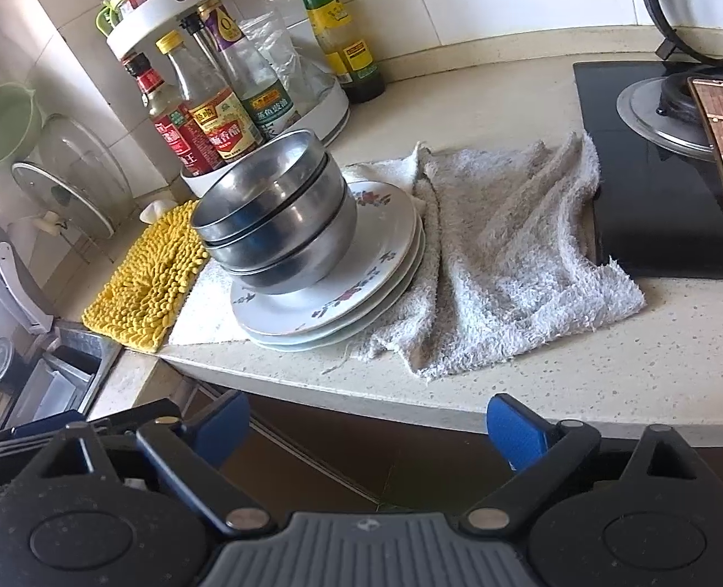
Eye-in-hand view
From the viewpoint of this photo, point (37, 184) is 55.9 cm away.
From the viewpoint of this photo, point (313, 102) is 57.7 cm away.
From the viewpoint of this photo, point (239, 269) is 28.3 cm away.
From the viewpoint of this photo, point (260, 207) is 25.0 cm away.
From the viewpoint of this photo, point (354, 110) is 62.4 cm away.
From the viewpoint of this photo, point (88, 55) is 49.1 cm away.
